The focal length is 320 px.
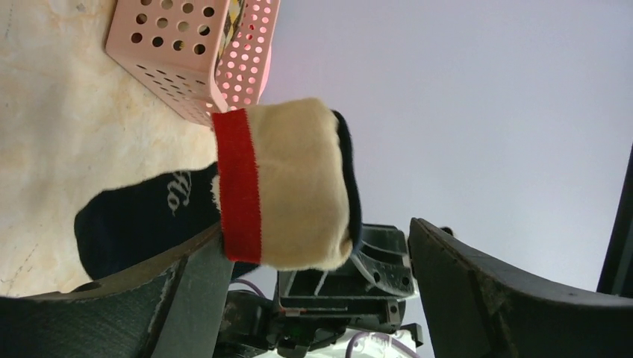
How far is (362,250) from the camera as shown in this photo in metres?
0.229

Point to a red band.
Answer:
[239,190]

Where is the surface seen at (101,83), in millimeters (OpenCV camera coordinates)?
(-165, -71, 239)

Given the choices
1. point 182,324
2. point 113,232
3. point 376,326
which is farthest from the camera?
point 376,326

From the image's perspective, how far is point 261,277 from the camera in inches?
30.41

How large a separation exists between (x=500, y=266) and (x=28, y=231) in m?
0.258

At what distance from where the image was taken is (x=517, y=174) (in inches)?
30.02

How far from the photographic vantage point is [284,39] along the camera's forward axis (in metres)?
0.722

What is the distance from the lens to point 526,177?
76.3cm

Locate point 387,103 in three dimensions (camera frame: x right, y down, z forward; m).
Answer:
(0.153, -0.176, 0.747)

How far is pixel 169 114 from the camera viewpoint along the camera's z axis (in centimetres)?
36.6

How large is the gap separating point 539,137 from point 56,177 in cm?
88.6

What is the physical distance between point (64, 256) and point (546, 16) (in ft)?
3.185

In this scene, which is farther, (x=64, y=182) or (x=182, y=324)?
(x=64, y=182)

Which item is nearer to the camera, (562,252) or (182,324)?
(182,324)

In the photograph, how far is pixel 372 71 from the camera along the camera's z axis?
740mm

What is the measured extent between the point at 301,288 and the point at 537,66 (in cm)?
80.9

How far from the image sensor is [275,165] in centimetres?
11.4
